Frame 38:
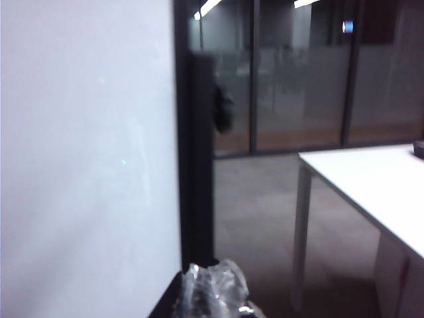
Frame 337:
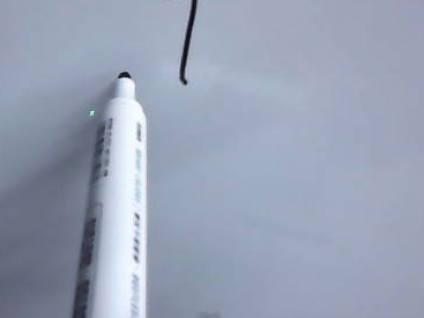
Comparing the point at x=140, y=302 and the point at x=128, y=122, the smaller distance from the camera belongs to the point at x=140, y=302.
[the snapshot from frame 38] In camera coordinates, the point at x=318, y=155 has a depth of 4 feet.
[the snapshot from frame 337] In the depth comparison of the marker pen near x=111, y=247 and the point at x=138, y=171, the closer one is the marker pen near x=111, y=247.
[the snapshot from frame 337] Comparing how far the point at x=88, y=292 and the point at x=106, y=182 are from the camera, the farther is the point at x=106, y=182.
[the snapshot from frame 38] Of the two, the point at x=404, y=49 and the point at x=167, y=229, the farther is the point at x=404, y=49.
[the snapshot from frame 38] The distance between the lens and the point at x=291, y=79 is 10 feet.
